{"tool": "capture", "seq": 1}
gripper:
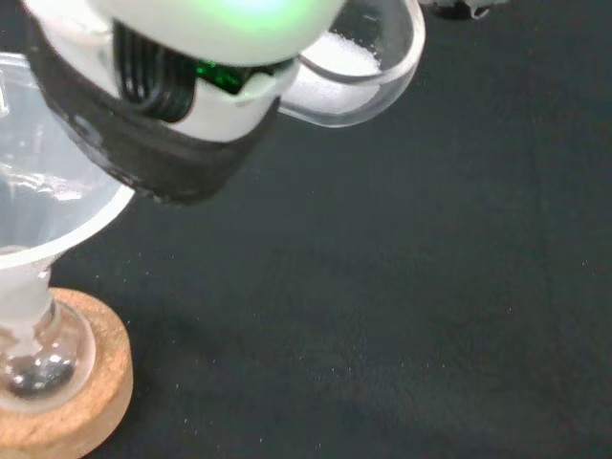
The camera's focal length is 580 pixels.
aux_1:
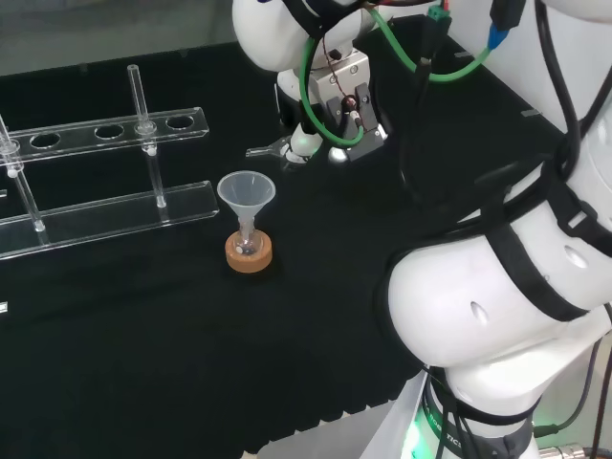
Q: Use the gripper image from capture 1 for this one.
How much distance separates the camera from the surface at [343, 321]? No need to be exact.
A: It's 13 inches away.
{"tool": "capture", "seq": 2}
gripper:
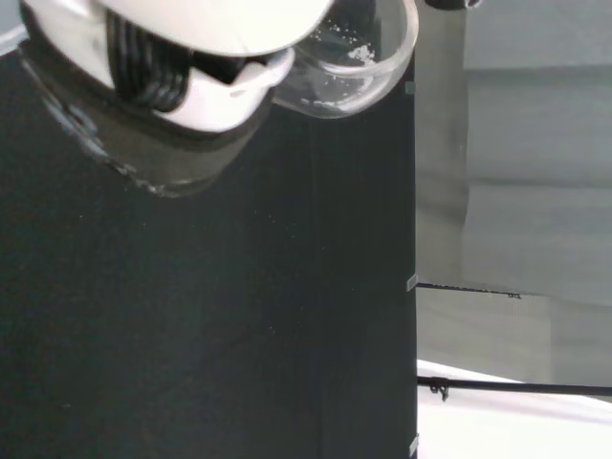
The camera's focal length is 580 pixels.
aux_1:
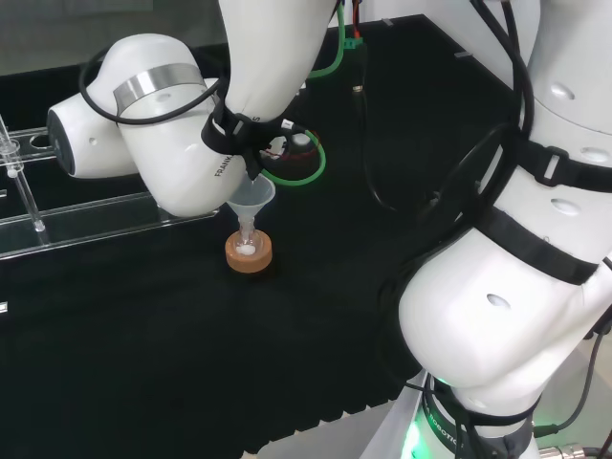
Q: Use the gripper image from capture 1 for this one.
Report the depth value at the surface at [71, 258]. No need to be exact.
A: About 13 inches from the camera.
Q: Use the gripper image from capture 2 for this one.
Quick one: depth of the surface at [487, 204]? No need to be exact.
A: 46 inches or so.
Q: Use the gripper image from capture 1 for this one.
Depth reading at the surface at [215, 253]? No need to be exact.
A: It's roughly 14 inches from the lens.
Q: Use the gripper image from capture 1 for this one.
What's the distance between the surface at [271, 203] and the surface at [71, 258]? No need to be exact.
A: Estimated: 5 inches.
